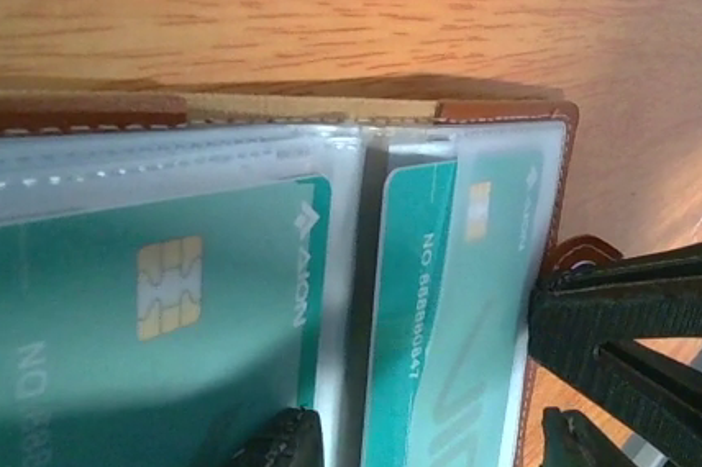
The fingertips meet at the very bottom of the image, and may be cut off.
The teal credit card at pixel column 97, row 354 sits 0.049m from the gripper's fingertips.
